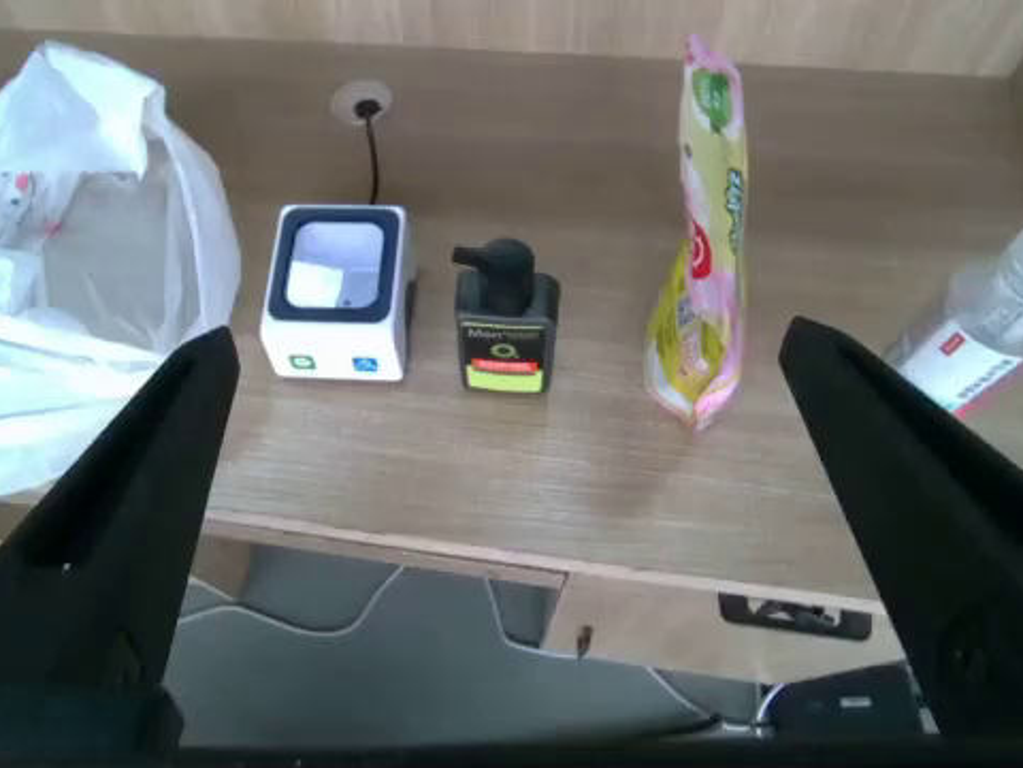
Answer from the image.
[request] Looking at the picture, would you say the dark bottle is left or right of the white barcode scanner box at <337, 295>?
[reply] right
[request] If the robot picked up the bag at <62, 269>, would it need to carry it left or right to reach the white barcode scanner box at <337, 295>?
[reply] right
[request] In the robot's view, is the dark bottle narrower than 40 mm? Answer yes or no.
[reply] no
